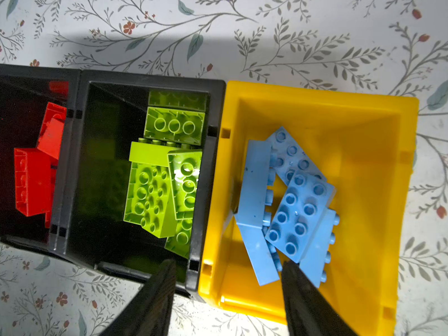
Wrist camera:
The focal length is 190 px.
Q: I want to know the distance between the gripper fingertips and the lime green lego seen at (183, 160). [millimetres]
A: 108
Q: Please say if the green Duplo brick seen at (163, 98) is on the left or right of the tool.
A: left
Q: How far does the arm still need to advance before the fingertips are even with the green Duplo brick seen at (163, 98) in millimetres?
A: 110
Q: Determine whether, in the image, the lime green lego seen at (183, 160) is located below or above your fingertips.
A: above
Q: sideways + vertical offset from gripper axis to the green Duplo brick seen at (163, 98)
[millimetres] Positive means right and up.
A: (-61, 62)
